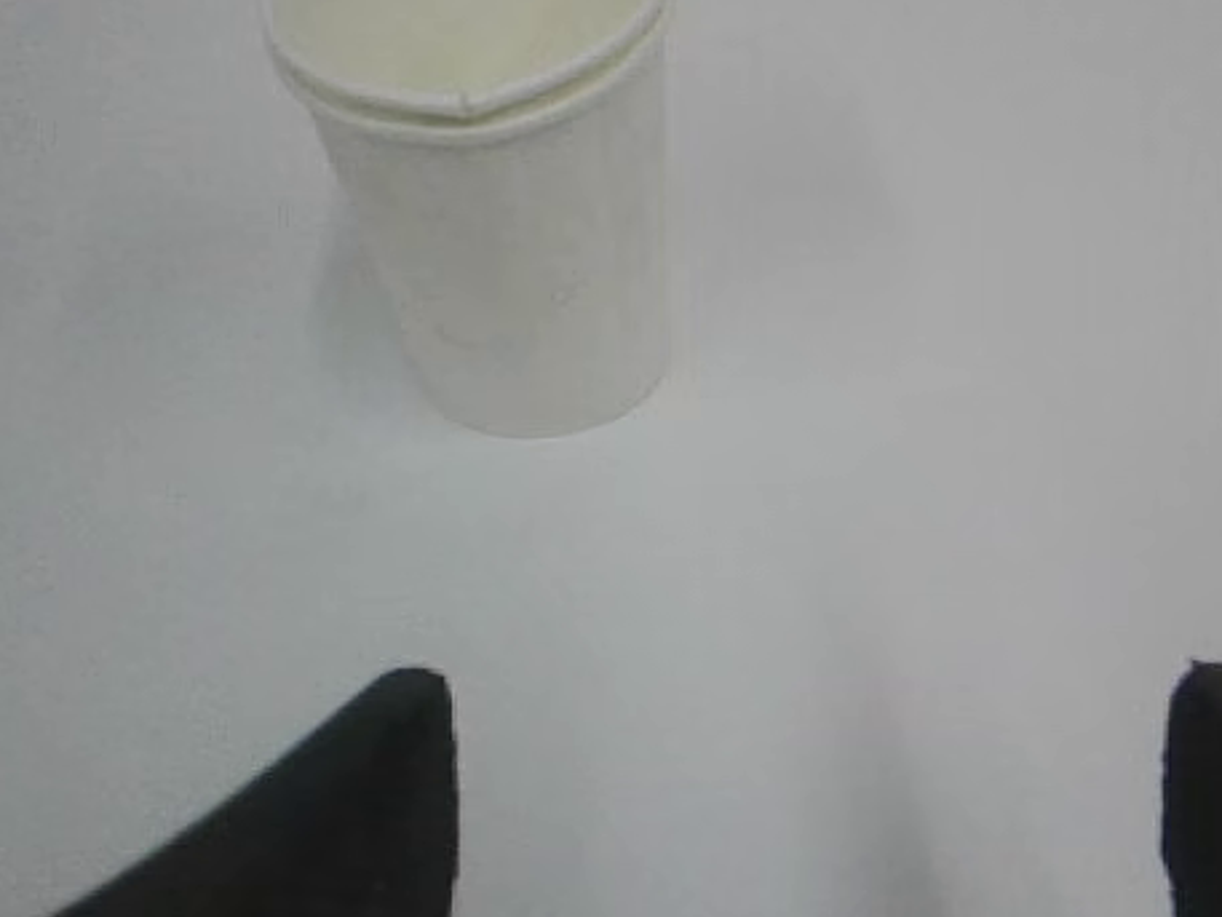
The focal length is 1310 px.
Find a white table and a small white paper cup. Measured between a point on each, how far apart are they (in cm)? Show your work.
White table: pixel (1135, 303), depth ≈ 29.1 cm
Small white paper cup: pixel (487, 153), depth ≈ 20.1 cm
Gap in the image plane ≈ 12.3 cm
Depth gap = 29.1 - 20.1 = 9.0 cm
Straight-line distance = √(gap in the image plane² + depth gap²) = √(12.3² + 9.0²) = 15.2 cm
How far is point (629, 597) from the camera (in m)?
0.238
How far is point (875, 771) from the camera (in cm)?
21.4
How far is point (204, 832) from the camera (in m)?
0.090
